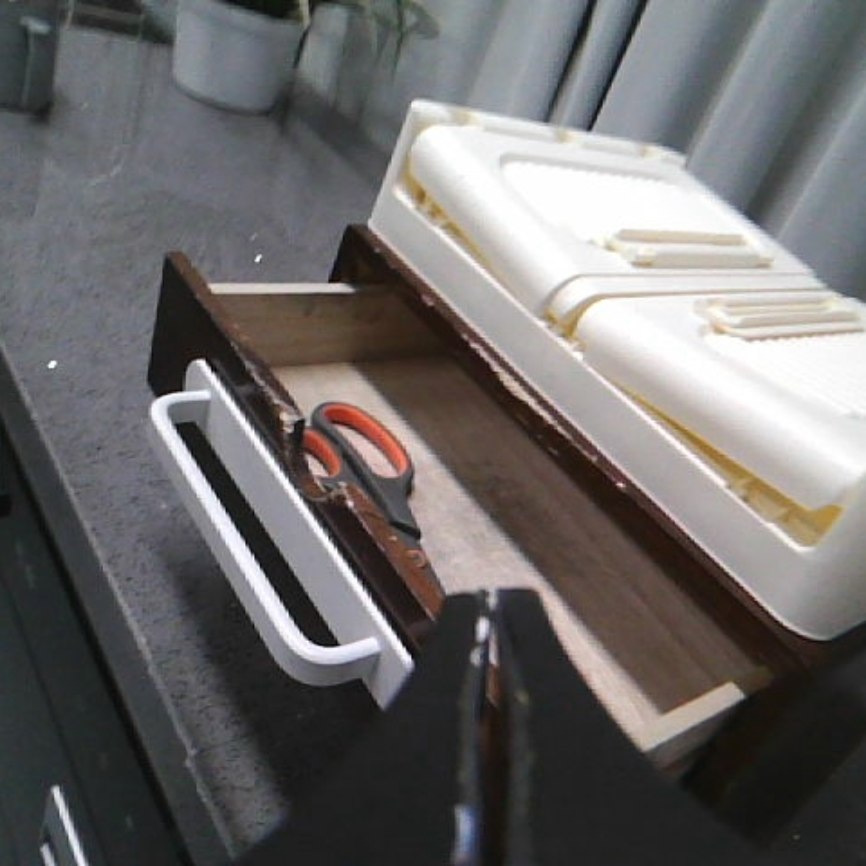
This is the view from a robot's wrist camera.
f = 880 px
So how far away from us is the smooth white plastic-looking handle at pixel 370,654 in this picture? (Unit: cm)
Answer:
Roughly 31.3 cm from the viewpoint.
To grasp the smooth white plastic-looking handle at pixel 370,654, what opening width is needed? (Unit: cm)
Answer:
About 3.8 cm across.
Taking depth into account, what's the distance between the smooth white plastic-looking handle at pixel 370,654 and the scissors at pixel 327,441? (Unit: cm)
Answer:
Estimated: 16.5 cm.
